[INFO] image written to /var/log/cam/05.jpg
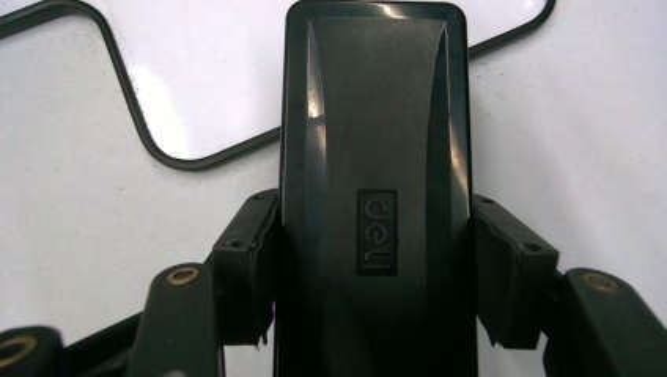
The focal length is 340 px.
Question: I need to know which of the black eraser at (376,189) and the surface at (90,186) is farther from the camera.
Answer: the surface at (90,186)

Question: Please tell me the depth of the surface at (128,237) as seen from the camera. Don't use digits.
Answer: twelve centimetres

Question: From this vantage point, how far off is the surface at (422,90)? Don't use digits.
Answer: eight centimetres

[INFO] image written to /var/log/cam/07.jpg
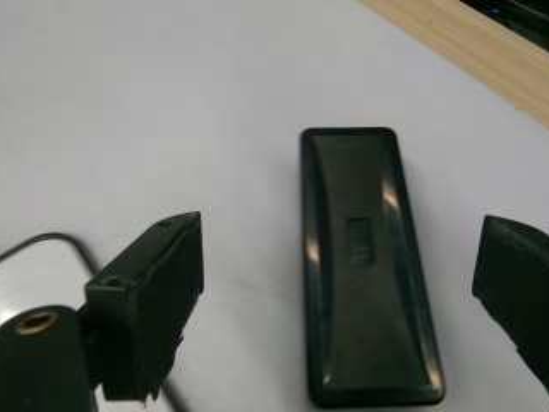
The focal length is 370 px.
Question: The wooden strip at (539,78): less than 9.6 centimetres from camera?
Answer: no

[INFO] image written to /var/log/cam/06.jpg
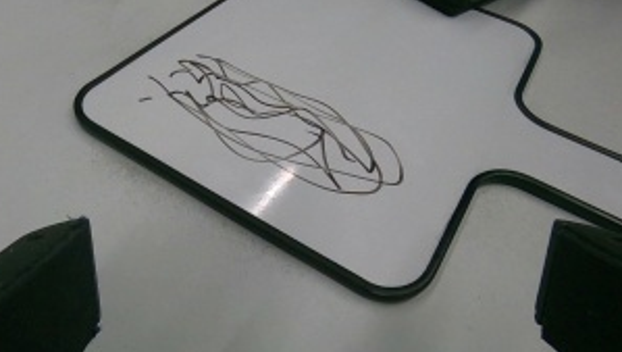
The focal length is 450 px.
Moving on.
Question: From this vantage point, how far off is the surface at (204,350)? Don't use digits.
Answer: thirteen centimetres

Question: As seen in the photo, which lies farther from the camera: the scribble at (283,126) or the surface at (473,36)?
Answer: the surface at (473,36)

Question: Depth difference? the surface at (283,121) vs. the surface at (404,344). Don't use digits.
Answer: five centimetres

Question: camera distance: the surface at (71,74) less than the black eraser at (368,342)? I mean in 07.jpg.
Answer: no

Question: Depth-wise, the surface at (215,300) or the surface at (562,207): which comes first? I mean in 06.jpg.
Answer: the surface at (215,300)

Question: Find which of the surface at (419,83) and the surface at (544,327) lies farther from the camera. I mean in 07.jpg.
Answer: the surface at (419,83)

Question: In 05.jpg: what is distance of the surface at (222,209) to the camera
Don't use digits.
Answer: twelve centimetres

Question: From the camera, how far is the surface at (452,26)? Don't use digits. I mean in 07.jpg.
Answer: twenty-six centimetres

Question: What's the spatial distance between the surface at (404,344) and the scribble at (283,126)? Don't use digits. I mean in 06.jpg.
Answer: ten centimetres

